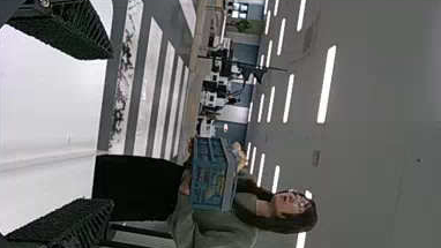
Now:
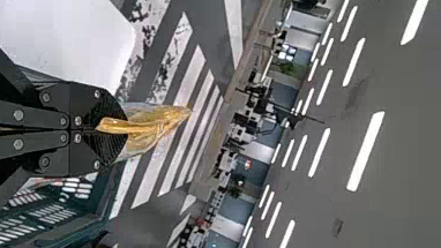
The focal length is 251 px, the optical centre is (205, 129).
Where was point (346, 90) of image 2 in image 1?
[301, 33]
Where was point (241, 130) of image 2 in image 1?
[213, 96]
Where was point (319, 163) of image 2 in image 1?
[290, 108]
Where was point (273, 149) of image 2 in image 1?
[246, 108]
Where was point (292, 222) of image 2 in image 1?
[277, 167]
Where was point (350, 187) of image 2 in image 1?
[319, 120]
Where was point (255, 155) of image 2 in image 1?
[231, 118]
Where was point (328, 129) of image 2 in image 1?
[292, 75]
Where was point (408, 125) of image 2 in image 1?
[357, 52]
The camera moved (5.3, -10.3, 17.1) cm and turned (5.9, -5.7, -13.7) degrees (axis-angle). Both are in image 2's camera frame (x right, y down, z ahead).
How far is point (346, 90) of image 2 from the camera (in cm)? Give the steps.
Same point in image 1: (301, 33)
Lens distortion: small
Without the rotation = (301, 33) rotated by (-5.9, 5.7, 13.7) degrees = (345, 86)
Disparity in y = 86 - 90 = -4 px, too small to triangulate
Depth by eye ≈ 591.2 cm
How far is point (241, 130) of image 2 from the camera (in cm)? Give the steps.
Same point in image 1: (213, 96)
Lens distortion: small
Without the rotation = (213, 96) rotated by (-5.9, 5.7, 13.7) degrees = (242, 127)
Disparity in y = 127 - 130 = -3 px, too small to triangulate
Depth by eye ≈ 923.8 cm
